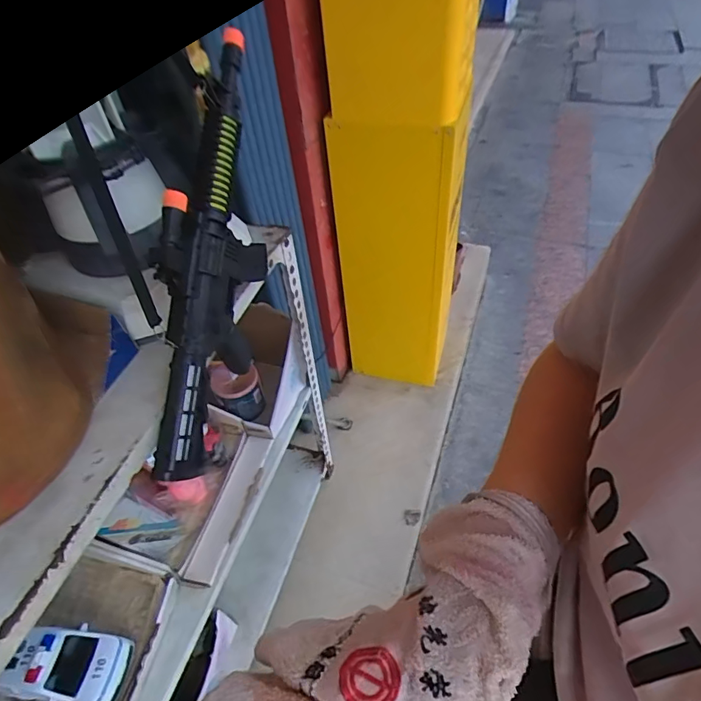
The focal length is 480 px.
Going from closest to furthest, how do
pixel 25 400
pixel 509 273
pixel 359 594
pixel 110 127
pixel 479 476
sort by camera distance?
pixel 25 400, pixel 110 127, pixel 359 594, pixel 479 476, pixel 509 273

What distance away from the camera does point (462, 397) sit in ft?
5.25

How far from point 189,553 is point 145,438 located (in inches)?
13.45

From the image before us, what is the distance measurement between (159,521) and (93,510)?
0.891 feet

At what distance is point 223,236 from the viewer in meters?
0.52

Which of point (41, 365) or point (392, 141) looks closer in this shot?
point (41, 365)

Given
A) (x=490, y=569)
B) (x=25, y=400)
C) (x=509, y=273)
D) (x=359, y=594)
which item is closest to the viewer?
(x=490, y=569)

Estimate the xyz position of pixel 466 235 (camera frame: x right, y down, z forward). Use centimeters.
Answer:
(54.8, -54.1, 224.7)

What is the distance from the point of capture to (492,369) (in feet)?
5.56

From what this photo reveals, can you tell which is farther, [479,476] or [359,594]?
[479,476]

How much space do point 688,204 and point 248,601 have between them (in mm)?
1019

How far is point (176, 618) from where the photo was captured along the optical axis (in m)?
0.67

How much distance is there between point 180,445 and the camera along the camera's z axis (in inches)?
18.99

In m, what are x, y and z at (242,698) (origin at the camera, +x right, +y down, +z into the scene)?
(-0.050, 0.161, 0.221)

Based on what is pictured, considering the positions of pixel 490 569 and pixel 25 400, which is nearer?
pixel 490 569

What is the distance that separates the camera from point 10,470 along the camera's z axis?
16.33 inches

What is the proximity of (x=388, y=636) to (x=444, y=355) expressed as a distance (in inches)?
52.52

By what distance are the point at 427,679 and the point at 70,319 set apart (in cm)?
54.0

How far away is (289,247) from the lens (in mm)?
703

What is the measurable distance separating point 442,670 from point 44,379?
0.42m

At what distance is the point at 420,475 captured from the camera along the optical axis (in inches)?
48.56

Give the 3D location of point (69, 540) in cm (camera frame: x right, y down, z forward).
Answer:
(-24.3, 16.4, 41.2)

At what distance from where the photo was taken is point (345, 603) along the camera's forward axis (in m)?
1.02
